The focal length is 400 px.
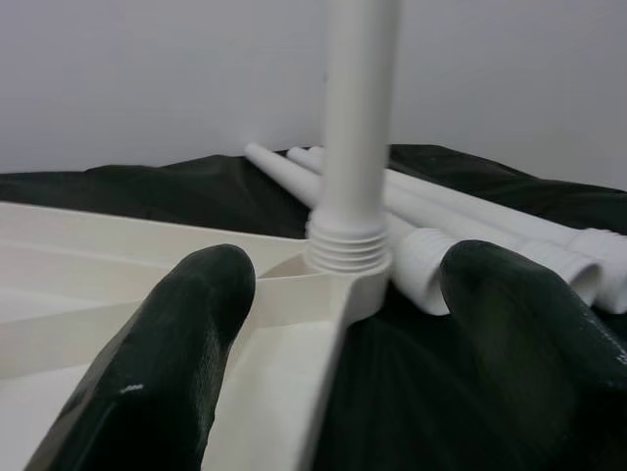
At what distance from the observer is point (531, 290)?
2.73 inches

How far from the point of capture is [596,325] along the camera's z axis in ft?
0.204

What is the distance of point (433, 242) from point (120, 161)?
1.388 ft

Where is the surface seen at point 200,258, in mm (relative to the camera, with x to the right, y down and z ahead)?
(-25, 5, 84)

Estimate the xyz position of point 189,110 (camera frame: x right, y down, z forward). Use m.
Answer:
(-0.161, -0.156, 0.500)

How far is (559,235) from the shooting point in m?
0.270

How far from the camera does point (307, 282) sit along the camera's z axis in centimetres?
20.7

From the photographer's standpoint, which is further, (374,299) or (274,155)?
(274,155)

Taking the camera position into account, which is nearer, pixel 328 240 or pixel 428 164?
pixel 328 240

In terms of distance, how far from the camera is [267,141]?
1.785 feet

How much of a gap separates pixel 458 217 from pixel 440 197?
4.4 centimetres

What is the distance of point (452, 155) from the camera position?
1.825 feet

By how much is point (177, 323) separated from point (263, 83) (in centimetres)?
49.8

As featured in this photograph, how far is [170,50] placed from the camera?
46.9cm

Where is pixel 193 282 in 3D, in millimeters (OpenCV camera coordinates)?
(-23, 9, 73)

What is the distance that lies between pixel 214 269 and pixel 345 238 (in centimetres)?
15.0

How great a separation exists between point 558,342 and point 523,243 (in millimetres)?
223

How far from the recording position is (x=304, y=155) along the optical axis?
479 mm

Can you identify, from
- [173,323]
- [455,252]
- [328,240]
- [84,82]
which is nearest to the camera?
[173,323]

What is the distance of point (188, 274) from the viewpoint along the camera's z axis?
0.076m

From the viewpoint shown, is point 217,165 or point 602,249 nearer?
point 602,249

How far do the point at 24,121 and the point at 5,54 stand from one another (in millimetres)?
70

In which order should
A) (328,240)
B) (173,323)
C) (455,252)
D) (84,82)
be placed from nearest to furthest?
(173,323) → (455,252) → (328,240) → (84,82)
